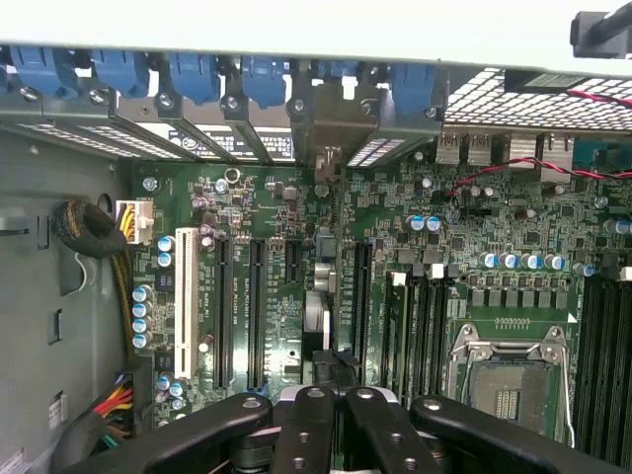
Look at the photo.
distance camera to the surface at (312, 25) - 7.8 cm
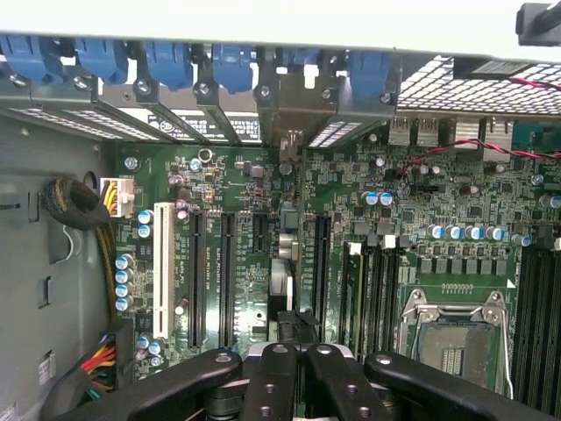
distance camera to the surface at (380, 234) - 22.7 cm
